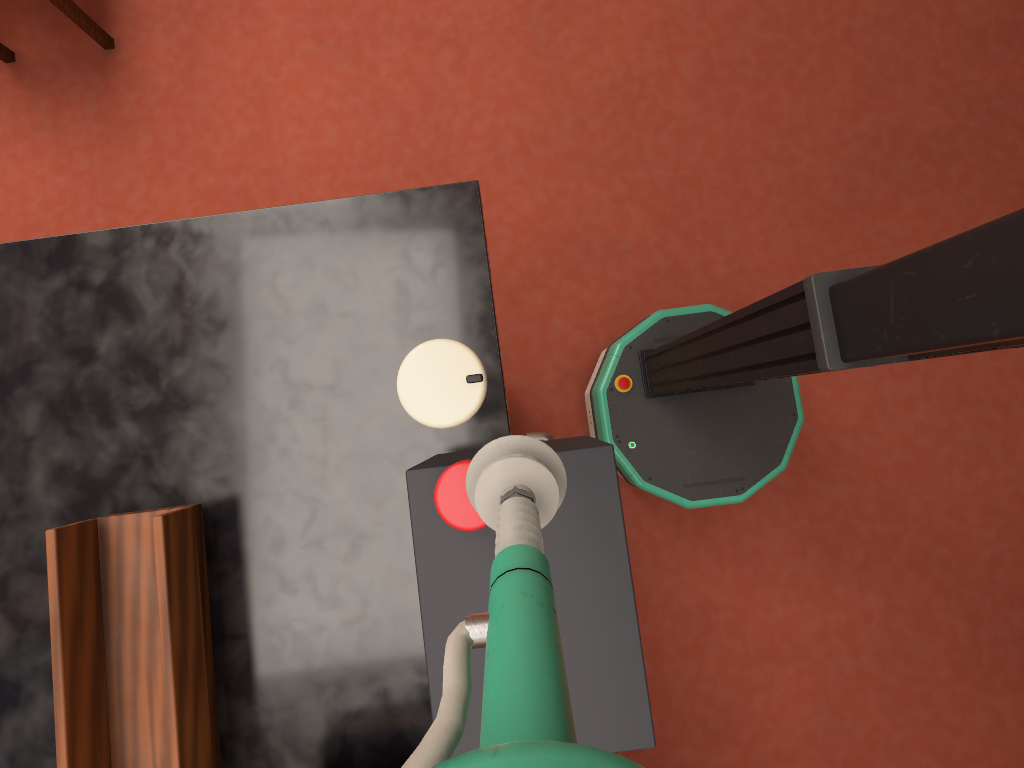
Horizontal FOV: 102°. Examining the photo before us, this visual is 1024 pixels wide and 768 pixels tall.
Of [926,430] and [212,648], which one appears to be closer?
[212,648]

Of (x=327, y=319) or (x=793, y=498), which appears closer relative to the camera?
(x=327, y=319)

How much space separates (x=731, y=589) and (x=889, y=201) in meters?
1.389

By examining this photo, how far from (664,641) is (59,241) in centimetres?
162.6

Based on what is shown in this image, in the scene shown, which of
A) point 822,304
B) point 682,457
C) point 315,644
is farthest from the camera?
point 682,457

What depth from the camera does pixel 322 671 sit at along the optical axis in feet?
1.392

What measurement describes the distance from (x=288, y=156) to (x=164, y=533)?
4.868 feet

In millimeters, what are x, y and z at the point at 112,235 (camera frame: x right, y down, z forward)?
(-439, -163, 459)

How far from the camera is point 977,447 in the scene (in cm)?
134.3

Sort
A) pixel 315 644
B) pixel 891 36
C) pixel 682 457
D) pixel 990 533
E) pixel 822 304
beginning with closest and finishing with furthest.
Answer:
pixel 315 644 → pixel 822 304 → pixel 682 457 → pixel 990 533 → pixel 891 36

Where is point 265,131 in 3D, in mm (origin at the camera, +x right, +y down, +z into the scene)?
(-860, -880, 1456)

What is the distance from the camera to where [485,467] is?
176 millimetres

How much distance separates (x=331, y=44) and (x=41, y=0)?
1074 millimetres

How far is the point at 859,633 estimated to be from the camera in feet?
4.302

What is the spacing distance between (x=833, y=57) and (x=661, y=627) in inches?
78.81

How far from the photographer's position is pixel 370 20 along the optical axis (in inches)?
58.13

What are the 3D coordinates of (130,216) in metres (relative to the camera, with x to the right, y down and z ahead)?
(-1.319, -0.579, 1.444)

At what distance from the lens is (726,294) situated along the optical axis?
1.390 m

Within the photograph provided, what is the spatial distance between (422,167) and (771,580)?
5.842ft

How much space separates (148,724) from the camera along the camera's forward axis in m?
0.409

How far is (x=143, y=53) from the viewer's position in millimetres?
1483

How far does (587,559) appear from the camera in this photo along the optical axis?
310mm

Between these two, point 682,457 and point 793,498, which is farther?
point 793,498
